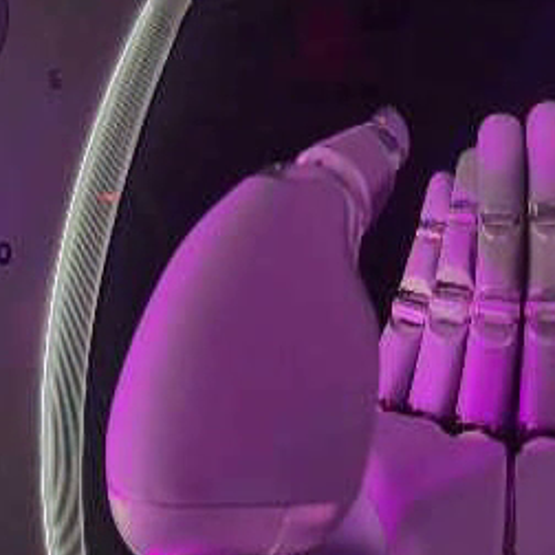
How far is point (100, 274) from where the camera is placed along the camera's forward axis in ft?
3.813

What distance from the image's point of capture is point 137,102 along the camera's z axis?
1.219 metres

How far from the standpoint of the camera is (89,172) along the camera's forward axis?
3.630 feet

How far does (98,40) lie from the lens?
41.06 inches

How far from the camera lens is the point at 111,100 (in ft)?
3.729

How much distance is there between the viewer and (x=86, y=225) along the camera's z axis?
1113mm

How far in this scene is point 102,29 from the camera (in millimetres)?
1045

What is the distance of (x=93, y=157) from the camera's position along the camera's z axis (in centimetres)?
111.5
